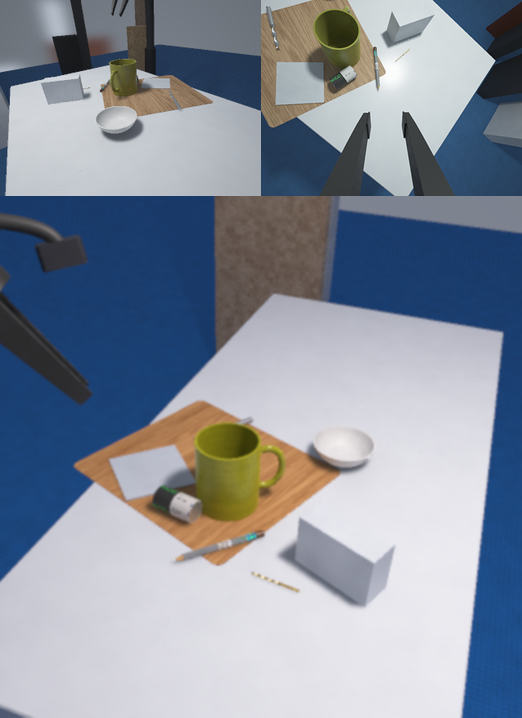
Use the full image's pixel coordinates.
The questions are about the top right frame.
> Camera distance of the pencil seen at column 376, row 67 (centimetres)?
About 37.5cm
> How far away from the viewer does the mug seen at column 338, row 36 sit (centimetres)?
About 35.9cm
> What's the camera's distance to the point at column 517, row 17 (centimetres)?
About 122.8cm
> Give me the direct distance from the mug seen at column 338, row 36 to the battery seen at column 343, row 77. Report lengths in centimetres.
About 11.9cm
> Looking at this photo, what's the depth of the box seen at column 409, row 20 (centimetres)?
About 34.2cm
